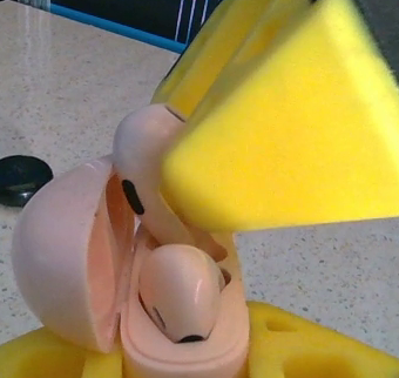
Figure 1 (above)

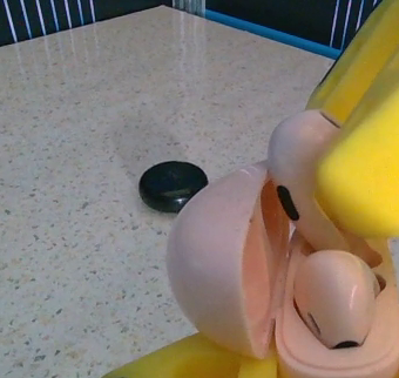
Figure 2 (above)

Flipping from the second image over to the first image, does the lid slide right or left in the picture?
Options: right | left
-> left
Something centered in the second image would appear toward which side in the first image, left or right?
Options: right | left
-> left
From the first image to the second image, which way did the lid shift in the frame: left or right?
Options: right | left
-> right
